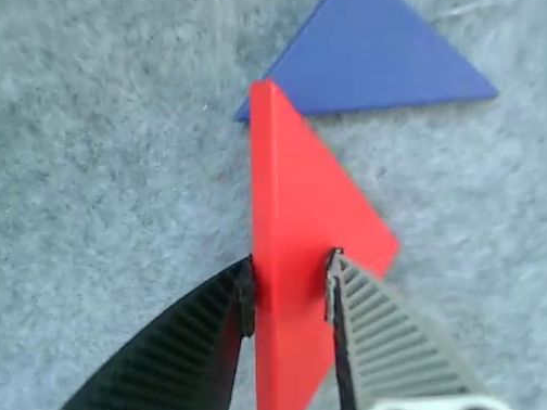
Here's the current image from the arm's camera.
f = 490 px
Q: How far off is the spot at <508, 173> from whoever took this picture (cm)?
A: 13.5 cm.
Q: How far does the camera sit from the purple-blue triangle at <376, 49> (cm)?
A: The depth is 11.9 cm.
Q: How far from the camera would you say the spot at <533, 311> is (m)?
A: It's roughly 0.152 m from the lens.
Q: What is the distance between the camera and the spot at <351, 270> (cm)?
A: Close to 11.7 cm.
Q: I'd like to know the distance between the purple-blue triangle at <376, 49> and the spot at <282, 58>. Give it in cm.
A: Estimated: 2.3 cm.
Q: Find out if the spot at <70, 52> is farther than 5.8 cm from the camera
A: yes
